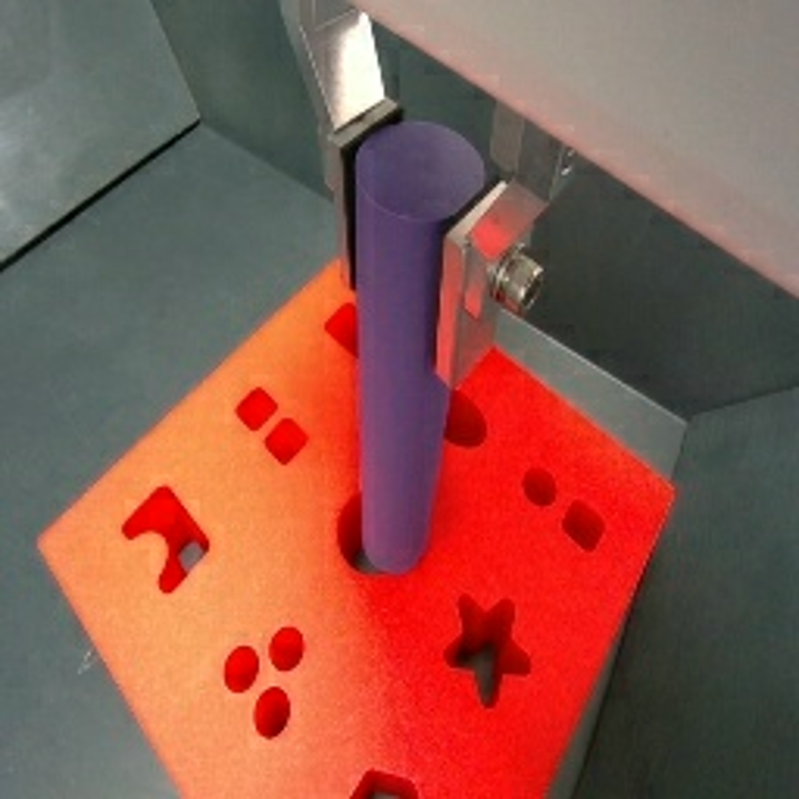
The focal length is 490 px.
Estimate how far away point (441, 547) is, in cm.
23.6
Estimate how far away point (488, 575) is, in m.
0.230
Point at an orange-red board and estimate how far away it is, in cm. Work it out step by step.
Position in the image: (213, 572)
Endpoints: (156, 428), (564, 747)
Size in the image = sqrt((564 - 156)^2 + (747 - 428)^2) = 518 px
Real size ≈ 23.1 cm
Depth = focal length * real size / size in the image = 490 * 23.1 / 518 = 21.9 cm
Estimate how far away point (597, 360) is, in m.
0.353
